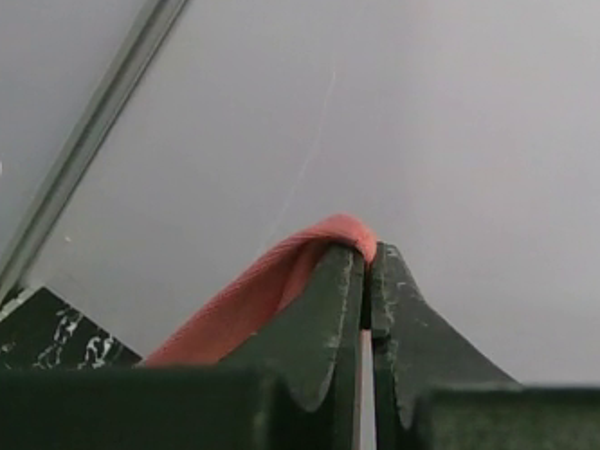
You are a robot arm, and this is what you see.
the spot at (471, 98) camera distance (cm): 70
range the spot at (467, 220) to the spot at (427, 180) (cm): 6
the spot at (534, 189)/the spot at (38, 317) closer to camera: spot at (534, 189)
